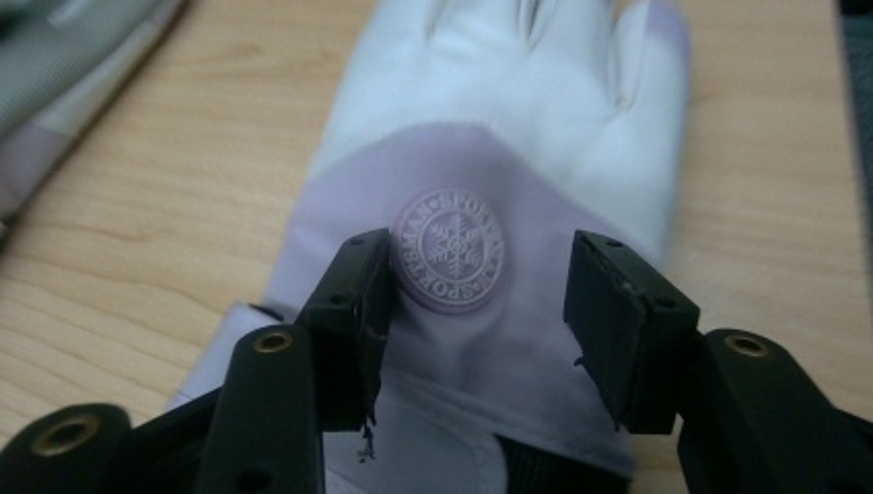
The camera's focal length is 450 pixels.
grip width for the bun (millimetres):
Not found
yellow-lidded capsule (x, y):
Not visible
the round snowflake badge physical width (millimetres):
23
